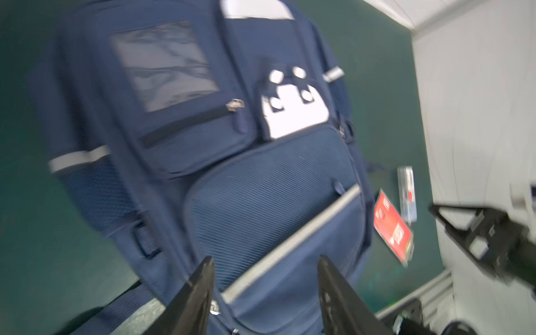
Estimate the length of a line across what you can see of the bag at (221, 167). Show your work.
Physical span ≈ 39.2 cm
Edges: (50, 167), (365, 167)
Span in pixels = 365 − 50 = 315 px
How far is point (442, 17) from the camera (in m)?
0.57
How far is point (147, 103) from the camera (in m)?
0.17
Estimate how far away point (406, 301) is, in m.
0.45
